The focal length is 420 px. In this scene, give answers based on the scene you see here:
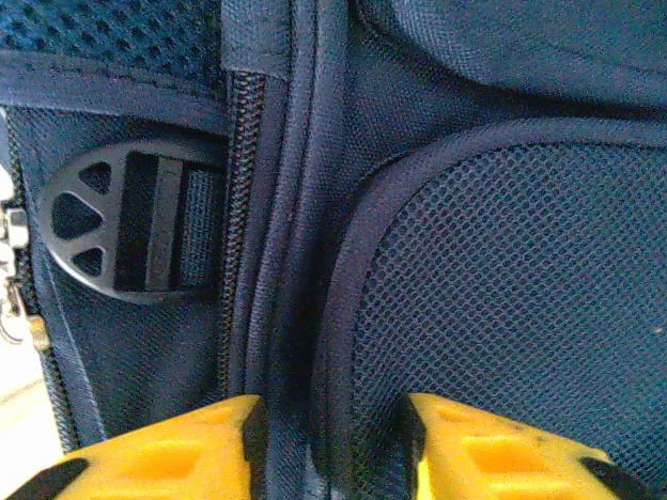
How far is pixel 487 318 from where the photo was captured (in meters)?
0.10

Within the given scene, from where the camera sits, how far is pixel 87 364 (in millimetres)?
93

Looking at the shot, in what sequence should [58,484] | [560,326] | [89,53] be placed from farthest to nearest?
1. [560,326]
2. [89,53]
3. [58,484]

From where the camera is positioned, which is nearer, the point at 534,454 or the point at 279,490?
the point at 534,454

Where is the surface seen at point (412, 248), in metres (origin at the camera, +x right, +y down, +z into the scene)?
(0.016, 0.000, 0.088)

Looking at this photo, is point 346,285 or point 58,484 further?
point 346,285

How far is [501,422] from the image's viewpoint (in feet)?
0.24

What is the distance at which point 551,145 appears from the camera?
9.4 centimetres

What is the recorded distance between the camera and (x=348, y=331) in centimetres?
8.7

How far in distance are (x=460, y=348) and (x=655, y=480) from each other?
7.8cm

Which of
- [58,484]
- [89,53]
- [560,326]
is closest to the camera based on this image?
[58,484]

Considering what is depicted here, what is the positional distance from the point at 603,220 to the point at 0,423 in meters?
0.17

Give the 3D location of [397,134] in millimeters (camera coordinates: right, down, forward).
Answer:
(15, -27, 99)

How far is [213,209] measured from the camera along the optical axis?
0.10 meters

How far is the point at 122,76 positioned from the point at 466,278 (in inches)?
3.28

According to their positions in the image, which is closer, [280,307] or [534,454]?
[534,454]

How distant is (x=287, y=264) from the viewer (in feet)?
0.30

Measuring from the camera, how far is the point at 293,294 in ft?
0.31

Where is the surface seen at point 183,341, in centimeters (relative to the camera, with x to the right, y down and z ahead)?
(-3.7, 2.2, 10.2)

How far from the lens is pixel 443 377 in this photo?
0.10 meters

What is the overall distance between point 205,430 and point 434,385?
5.1 centimetres

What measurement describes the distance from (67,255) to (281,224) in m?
0.04

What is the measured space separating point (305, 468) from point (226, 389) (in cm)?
2.8
